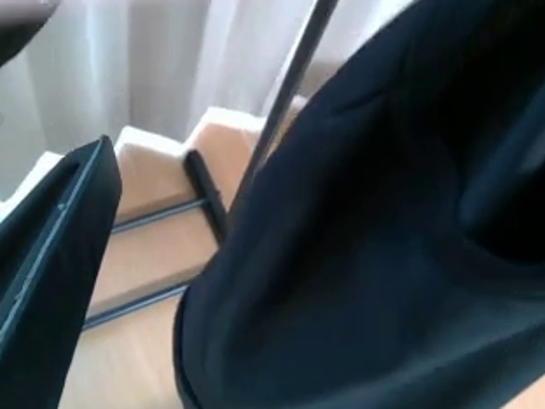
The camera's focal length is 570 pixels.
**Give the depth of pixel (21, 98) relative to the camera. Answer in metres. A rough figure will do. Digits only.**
0.96

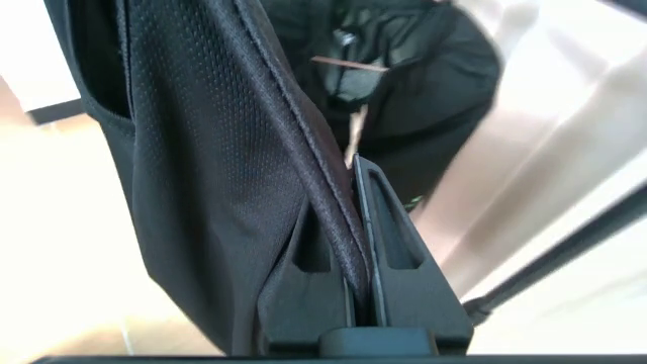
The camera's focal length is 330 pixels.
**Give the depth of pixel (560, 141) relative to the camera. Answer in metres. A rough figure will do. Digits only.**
0.50

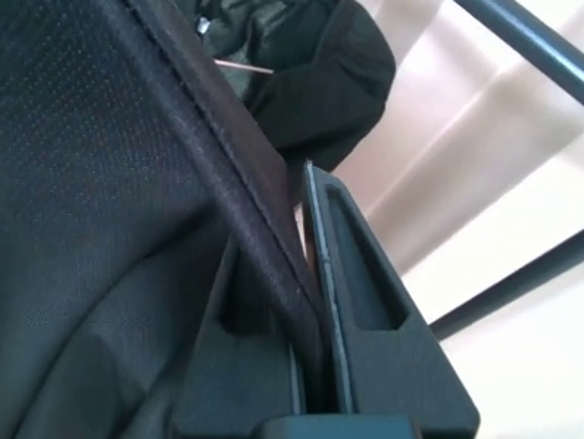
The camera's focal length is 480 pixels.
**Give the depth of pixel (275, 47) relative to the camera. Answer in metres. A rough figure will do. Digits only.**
0.51

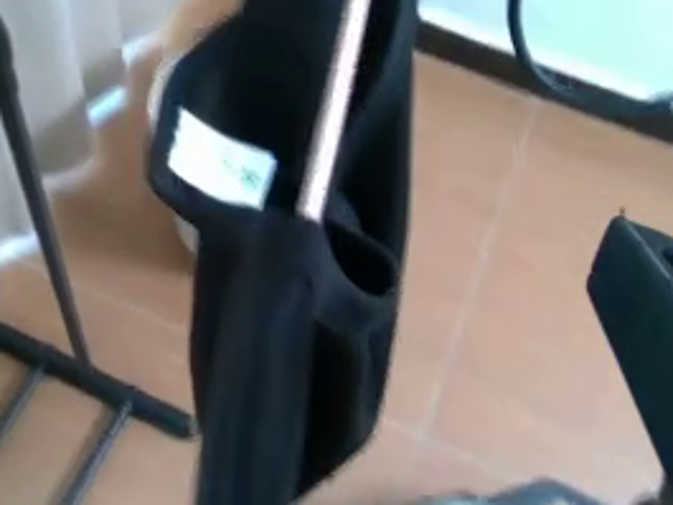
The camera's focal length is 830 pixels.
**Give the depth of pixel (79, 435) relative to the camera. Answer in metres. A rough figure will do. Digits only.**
1.31

